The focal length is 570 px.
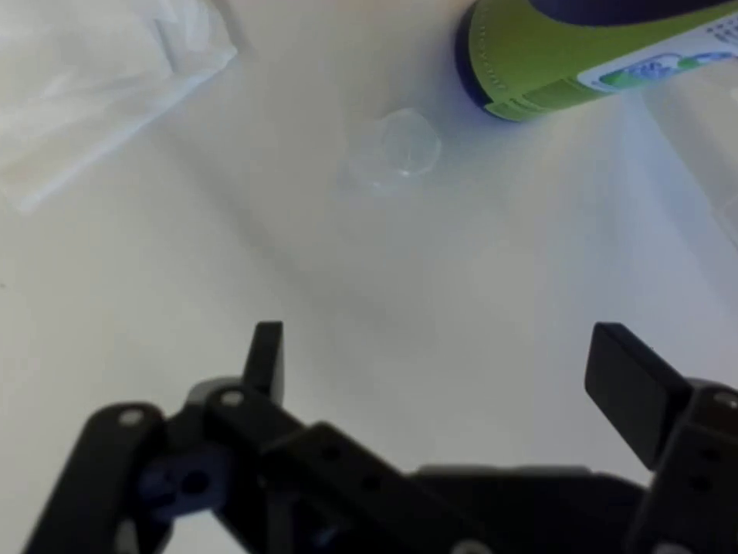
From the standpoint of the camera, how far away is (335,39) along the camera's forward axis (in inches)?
8.19

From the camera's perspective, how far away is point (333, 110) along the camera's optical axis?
210 millimetres

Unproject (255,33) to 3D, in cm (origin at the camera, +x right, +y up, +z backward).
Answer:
(-4.1, 8.6, -19.9)

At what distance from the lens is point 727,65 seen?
23.7 centimetres

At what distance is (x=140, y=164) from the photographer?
0.191m

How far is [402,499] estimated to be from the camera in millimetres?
80

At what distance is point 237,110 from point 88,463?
5.56 inches

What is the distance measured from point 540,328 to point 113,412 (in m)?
0.185

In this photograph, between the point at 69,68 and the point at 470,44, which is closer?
the point at 69,68

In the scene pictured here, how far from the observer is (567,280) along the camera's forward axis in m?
0.246

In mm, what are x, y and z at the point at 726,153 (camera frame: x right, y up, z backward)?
(125, 43, -209)

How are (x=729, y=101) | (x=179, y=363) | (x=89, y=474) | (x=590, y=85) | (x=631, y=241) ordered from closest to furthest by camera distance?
(x=89, y=474) < (x=590, y=85) < (x=179, y=363) < (x=729, y=101) < (x=631, y=241)

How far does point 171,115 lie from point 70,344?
87 mm

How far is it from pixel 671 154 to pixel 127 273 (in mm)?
229

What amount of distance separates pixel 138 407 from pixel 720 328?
0.862ft

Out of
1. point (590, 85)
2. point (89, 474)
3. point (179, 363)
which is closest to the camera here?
point (89, 474)

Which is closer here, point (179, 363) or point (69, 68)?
point (69, 68)

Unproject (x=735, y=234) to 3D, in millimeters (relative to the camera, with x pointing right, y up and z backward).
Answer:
(121, 14, -198)

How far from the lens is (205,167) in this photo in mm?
198

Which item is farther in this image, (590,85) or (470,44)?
(470,44)

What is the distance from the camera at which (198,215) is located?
19.9 cm

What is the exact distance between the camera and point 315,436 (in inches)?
3.74

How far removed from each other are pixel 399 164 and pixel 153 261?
9.9 centimetres
